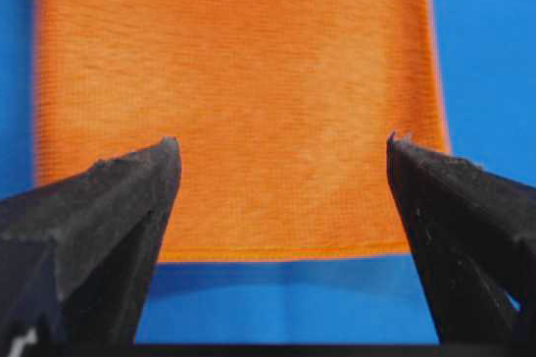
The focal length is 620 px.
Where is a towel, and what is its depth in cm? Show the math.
Location: (238, 68)
Edge pixels: (36, 81), (436, 81)
Size in the image = 436 − 36 = 400 px
True size ≈ 15.5 cm
Distance from the camera = focal length × true size ÷ size in the image = 620 × 15.5 ÷ 400 = 24.0 cm
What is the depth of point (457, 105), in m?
0.261
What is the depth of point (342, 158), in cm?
24.0
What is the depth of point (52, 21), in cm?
22.0
